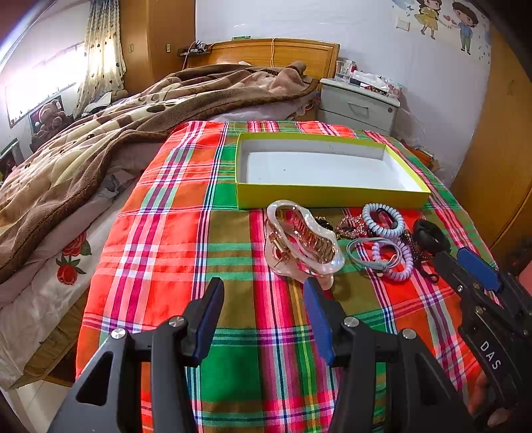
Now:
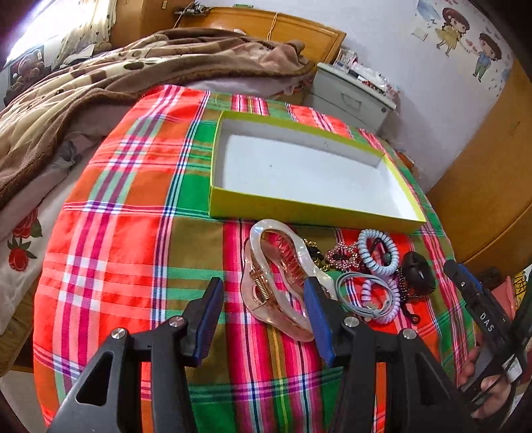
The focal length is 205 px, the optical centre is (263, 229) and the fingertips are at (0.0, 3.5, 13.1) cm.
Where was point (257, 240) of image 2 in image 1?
[273, 214]
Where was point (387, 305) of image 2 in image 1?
[396, 258]
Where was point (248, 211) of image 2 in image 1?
[267, 200]
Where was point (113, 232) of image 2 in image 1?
[163, 226]
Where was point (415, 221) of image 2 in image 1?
[420, 192]
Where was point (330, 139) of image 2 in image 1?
[334, 142]
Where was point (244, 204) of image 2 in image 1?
[263, 194]
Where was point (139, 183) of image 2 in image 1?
[181, 192]
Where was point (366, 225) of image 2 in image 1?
[371, 201]
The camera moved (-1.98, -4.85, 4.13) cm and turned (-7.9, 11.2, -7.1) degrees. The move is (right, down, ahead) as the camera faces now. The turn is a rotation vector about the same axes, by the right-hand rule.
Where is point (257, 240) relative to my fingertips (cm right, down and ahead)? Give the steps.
In image 1: (273, 214)
Lens distortion: small
Without the rotation = (273, 214) rotated by (7.9, -11.2, 7.1) degrees = (236, 184)
Parallax in y = 184 - 240 = -56 px
Pixels from centre = 184 - 229 = -45 px
Depth = (focal length * move down - pixels from centre * move ahead) / parallax = (205 * (-4.85) - (-45) * 4.13) / (-56) = (-994.25 - (-185.85)) / (-56) = -808.4 / (-56) = 14.4 cm
Right of the camera = (x - centre x) * depth / focal length = (257 - 263) * 14.4 / 205 = -0.4 cm
Down from the camera = (y - centre y) * depth / focal length = (240 - 229) * 14.4 / 205 = 0.8 cm
From the fingertips = (right, down, depth) - fingertips = (-0.4, 0.8, 14.4) - (0.0, 3.5, 13.1) = (-0.4, -2.7, 1.3) cm
Is that point where the fingertips would close? no
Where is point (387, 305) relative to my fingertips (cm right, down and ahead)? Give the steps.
In image 1: (396, 258)
Lens distortion: too large to triangulate
Depth ~ 14.6 cm
Right of the camera ~ 10.9 cm
Down from the camera ~ 6.7 cm
From the fingertips = (right, down, depth) - fingertips = (10.9, 6.7, 14.6) - (0.0, 3.5, 13.1) = (10.9, 3.2, 1.5) cm
Is that point where the fingertips would close? no
